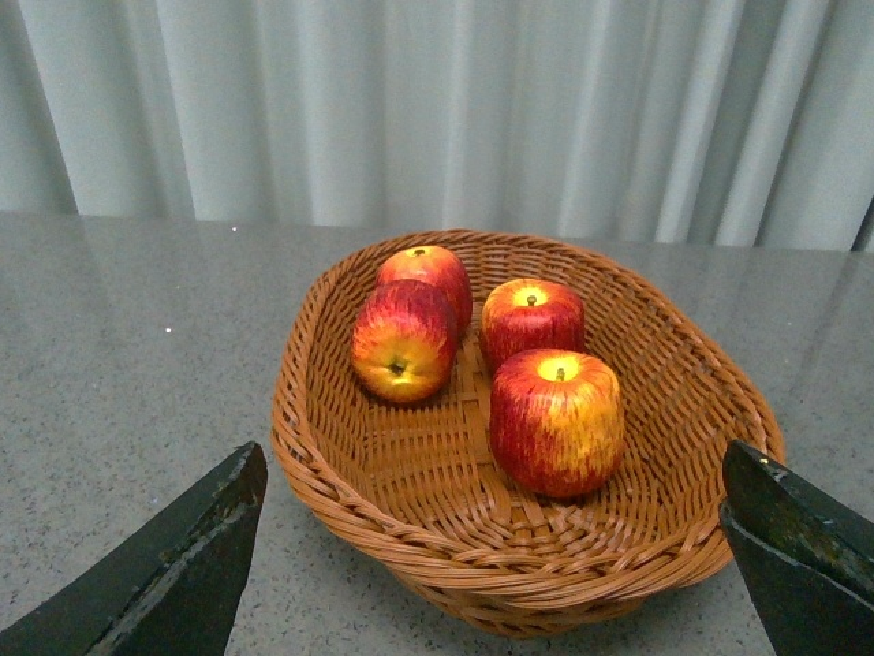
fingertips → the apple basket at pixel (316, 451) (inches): 5.3
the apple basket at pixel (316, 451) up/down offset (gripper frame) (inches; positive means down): 3.2
